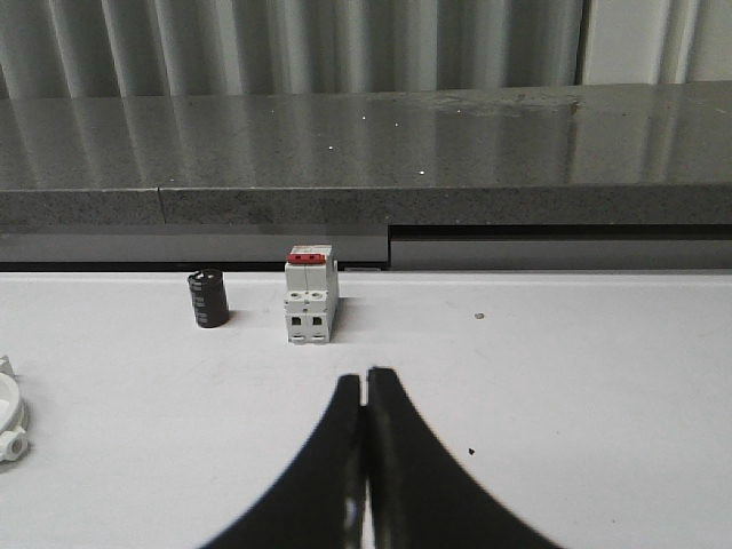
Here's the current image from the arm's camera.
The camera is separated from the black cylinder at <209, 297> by 49.8 cm.
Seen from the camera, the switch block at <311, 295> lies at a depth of 46.9 cm.
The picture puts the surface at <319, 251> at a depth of 48.9 cm.
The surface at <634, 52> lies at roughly 101.8 cm from the camera.
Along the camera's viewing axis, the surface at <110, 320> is 52.6 cm out.
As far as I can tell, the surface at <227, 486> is 34.5 cm from the camera.
